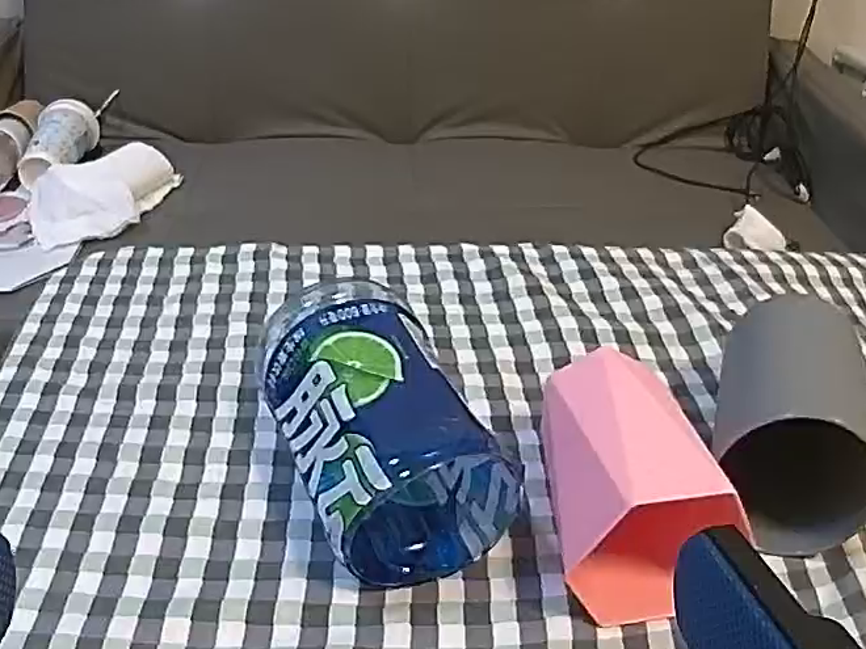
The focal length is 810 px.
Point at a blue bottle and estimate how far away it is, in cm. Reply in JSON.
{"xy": [412, 488], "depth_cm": 24.5}
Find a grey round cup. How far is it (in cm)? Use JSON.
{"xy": [791, 405], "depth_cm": 25.4}
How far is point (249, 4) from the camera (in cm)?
109.8
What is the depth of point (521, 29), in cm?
110.3
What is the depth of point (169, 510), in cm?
30.3
